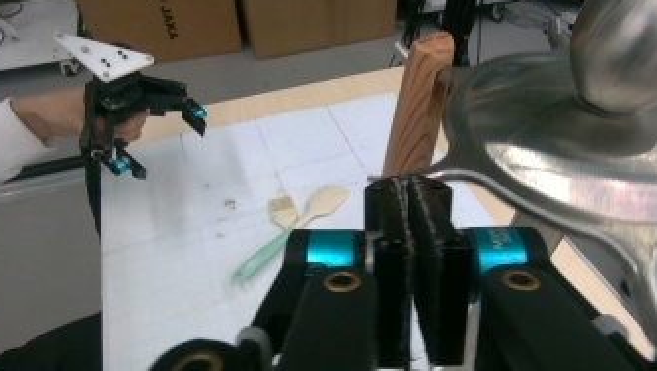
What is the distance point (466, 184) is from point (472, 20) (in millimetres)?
1051

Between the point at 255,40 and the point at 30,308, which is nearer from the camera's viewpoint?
the point at 30,308

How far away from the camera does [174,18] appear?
192.4 centimetres

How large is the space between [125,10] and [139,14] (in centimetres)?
5.2

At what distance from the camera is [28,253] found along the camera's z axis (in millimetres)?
1327

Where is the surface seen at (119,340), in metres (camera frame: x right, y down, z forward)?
(-0.228, 0.170, 0.481)

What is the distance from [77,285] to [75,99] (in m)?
0.910

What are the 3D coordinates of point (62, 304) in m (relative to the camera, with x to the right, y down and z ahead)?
(-0.726, 0.328, 1.213)

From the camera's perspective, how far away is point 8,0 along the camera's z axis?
240.0cm

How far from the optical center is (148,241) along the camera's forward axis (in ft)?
1.879

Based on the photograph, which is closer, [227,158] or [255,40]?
[227,158]

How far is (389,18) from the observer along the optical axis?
2.162m

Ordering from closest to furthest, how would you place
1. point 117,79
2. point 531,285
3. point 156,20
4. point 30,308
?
point 531,285
point 117,79
point 30,308
point 156,20

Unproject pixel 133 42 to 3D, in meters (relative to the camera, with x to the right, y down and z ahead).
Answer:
(-0.841, -0.619, 1.929)

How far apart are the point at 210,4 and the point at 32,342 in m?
1.657

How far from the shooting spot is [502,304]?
0.063 meters

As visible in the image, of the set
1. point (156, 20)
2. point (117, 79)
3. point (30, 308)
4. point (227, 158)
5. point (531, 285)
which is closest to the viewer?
point (531, 285)

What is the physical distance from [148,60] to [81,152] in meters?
0.128

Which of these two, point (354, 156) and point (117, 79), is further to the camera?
point (354, 156)

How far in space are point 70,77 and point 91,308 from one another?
3.922 ft

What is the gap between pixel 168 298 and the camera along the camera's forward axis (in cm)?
51.5

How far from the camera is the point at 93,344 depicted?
602mm

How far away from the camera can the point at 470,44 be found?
2.189m
